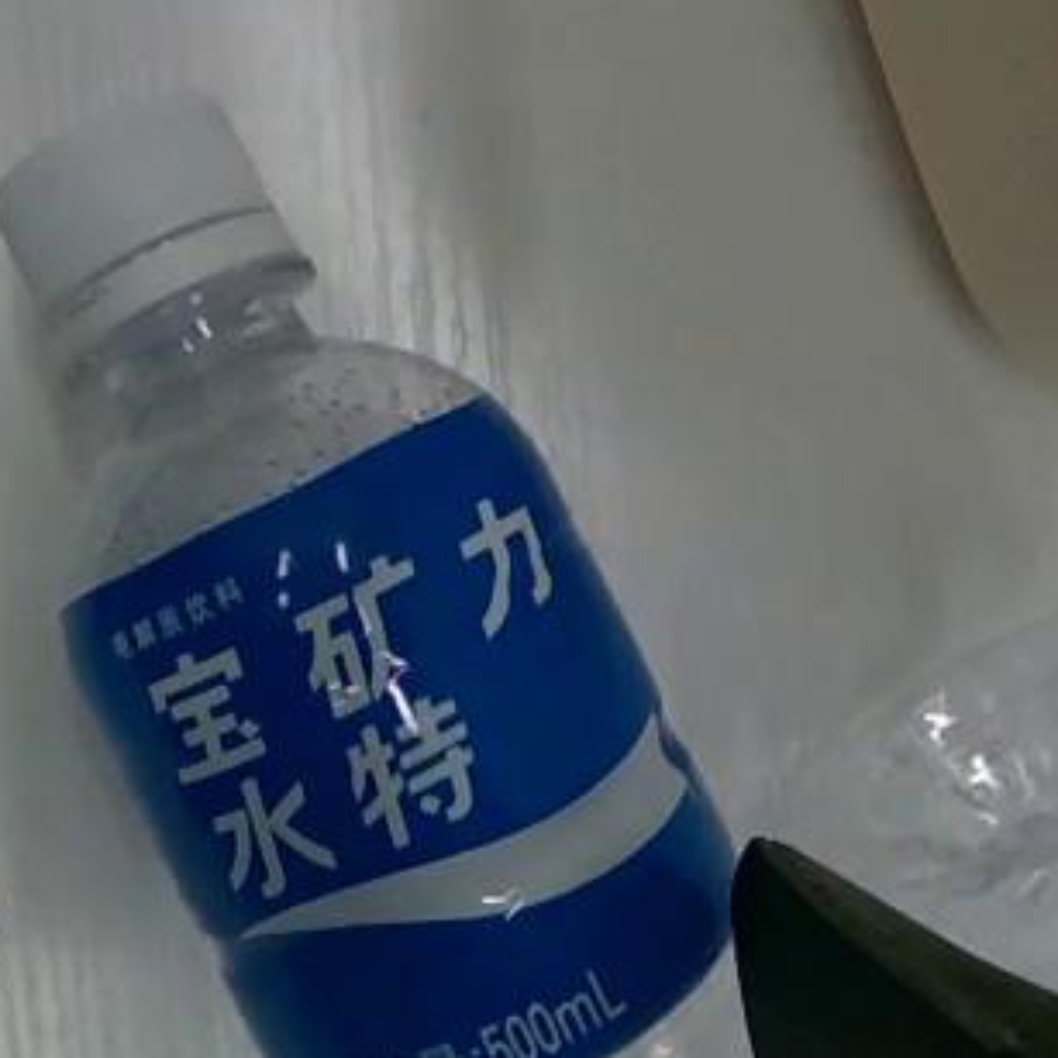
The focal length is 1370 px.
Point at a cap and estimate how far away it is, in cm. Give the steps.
Pixel: (136, 205)
Edge pixels: (19, 265), (249, 162)
Size in pixels = √((249 − 19)² + (265 − 162)²) = 252 px
Physical size ≈ 3.1 cm
Depth = focal length × physical size ÷ size in pixels = 1370 × 3.1 ÷ 252 = 16.9 cm
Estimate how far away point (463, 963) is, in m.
0.145
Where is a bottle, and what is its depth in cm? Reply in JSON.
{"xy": [356, 659], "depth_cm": 14.1}
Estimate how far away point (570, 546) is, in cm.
15.0
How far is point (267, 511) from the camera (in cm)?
14.1
